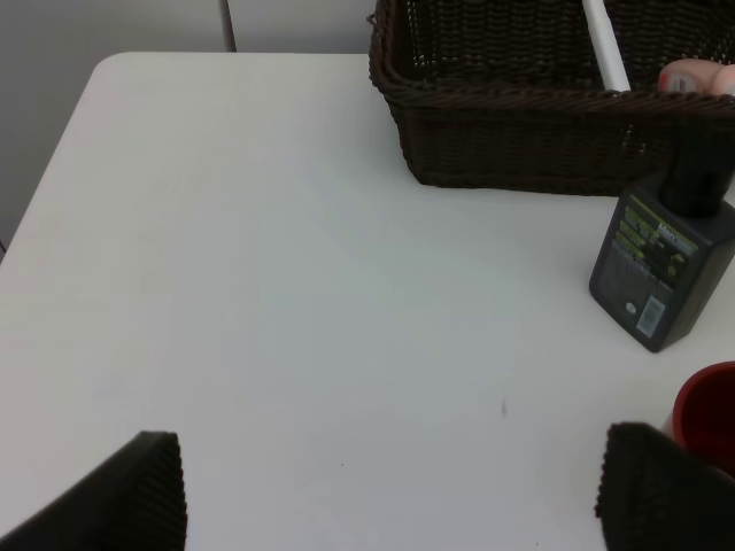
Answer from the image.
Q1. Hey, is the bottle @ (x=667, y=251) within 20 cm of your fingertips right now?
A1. no

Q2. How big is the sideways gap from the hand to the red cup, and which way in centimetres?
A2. right 17.5

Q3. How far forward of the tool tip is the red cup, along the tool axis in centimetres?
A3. 21.6

